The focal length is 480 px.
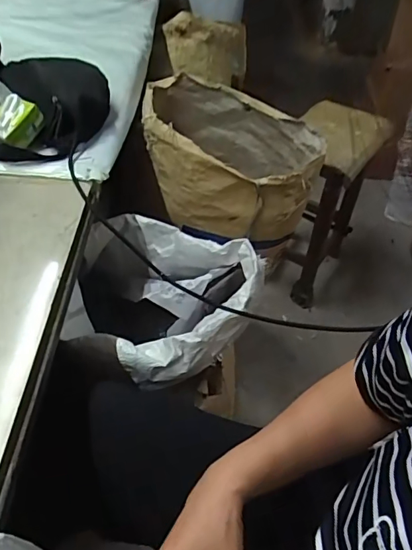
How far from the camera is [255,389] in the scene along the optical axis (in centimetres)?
131.6

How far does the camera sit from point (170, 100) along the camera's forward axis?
1137mm

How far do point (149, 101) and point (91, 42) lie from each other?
0.29 metres

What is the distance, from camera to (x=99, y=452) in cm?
56.7

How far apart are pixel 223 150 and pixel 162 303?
61.5 centimetres

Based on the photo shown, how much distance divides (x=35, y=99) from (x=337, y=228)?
128.3cm

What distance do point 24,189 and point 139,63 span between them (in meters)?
0.63

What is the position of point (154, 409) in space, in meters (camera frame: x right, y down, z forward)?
(-0.064, 0.165, 0.580)

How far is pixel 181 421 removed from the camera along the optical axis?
0.58 meters

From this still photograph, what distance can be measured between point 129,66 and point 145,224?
0.55 m

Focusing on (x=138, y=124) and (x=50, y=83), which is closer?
(x=50, y=83)

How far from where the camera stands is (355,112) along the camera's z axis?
150.3 cm

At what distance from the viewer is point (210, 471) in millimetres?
411

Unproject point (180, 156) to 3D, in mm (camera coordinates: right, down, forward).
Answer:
(-48, -224, 911)

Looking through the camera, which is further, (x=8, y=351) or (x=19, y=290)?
(x=19, y=290)

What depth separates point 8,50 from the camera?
109.8cm

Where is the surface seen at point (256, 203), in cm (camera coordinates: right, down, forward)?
(9.6, -13.8, 93.0)

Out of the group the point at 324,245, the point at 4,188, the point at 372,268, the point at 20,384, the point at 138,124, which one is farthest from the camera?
the point at 372,268

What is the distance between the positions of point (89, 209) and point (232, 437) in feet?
1.14

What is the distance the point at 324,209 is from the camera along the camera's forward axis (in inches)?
58.04

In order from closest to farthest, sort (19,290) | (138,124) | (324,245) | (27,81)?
(19,290), (27,81), (138,124), (324,245)

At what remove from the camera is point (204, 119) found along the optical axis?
1.18 meters

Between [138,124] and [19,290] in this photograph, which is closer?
[19,290]
